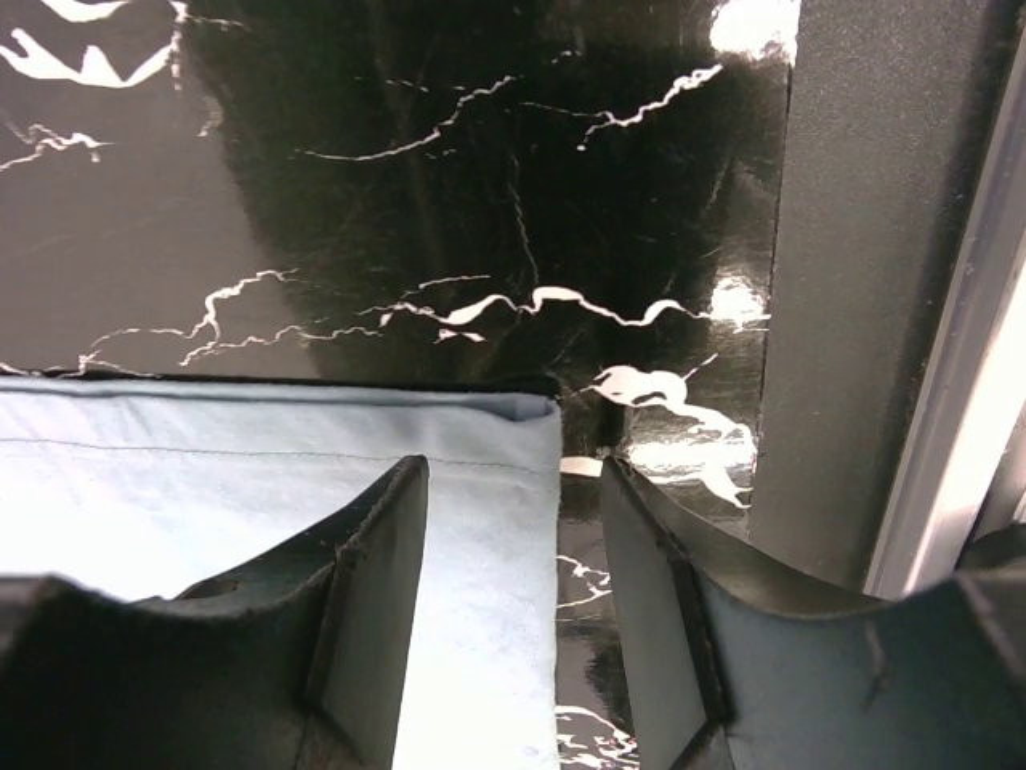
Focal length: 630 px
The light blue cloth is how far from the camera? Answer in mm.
About 186 mm.
